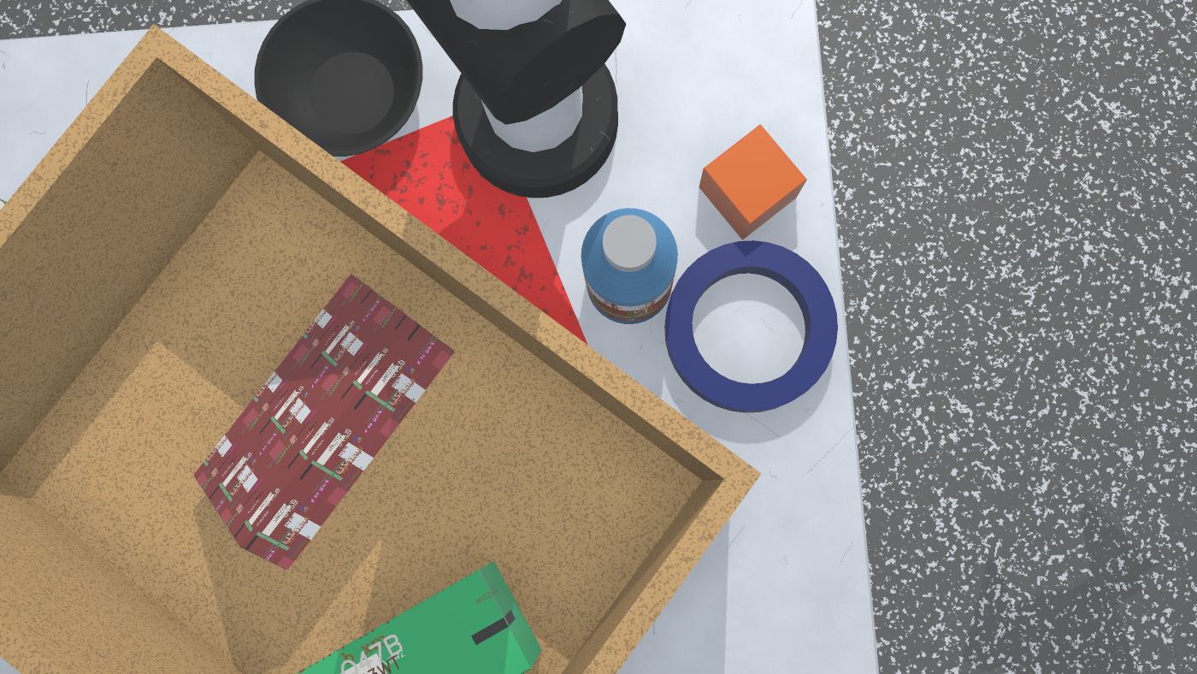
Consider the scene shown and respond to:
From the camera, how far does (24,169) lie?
2.517 feet

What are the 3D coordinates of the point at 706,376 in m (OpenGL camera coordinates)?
(0.069, -0.025, -0.712)

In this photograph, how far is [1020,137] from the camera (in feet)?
4.58

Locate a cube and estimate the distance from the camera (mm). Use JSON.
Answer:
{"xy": [751, 181], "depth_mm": 705}

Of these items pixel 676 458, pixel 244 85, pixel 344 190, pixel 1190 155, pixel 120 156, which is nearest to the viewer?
pixel 344 190

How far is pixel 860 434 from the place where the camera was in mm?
1351

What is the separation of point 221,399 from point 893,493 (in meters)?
0.86

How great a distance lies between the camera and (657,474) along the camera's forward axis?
0.72 meters

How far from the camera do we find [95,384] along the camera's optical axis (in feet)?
2.44

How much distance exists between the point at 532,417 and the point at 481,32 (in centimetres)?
27.8

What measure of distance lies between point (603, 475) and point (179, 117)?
0.34m

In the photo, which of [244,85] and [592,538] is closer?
[592,538]

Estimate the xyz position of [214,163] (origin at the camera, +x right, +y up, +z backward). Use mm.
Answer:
(-248, 112, -720)

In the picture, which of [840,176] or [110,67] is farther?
[840,176]

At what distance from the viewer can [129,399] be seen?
74.1 centimetres

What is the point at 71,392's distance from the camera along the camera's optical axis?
29.24 inches

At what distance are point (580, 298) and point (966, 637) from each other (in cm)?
81.9

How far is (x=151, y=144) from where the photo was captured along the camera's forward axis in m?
0.64
